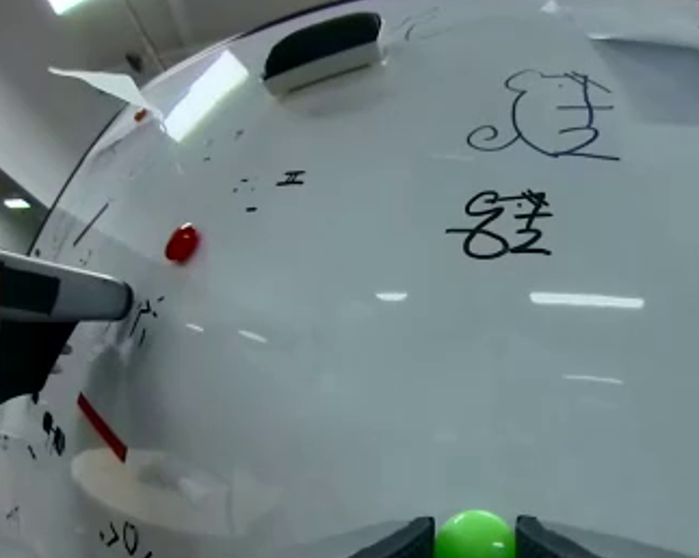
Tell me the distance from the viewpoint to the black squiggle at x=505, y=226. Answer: about 5.7 inches
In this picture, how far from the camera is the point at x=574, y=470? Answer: about 3.2 inches
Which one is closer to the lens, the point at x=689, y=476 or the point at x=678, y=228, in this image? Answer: the point at x=689, y=476
